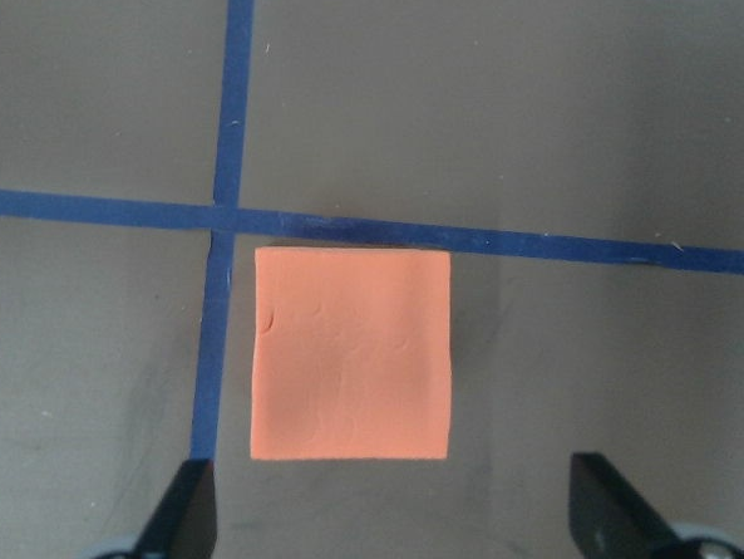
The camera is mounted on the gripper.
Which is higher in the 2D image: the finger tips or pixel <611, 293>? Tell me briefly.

Pixel <611, 293> is higher in the 2D image.

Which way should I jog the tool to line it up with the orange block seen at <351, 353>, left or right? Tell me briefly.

I'm going with left.

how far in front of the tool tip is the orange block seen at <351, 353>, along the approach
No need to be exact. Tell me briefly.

Looks like 1 cm.

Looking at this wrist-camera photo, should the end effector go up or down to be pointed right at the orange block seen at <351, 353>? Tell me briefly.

Up, in the image.

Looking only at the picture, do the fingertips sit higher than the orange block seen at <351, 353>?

No.

